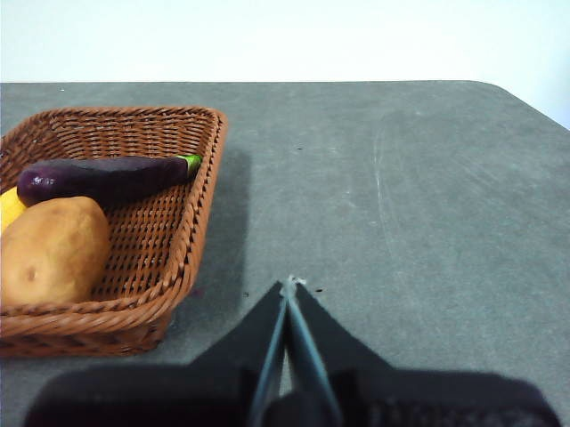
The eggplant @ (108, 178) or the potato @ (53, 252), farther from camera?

eggplant

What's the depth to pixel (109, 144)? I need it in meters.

0.415

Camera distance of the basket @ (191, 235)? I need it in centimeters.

24.5

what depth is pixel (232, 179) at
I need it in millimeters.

430

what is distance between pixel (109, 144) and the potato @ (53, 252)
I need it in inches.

8.5

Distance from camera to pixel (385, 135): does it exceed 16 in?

yes

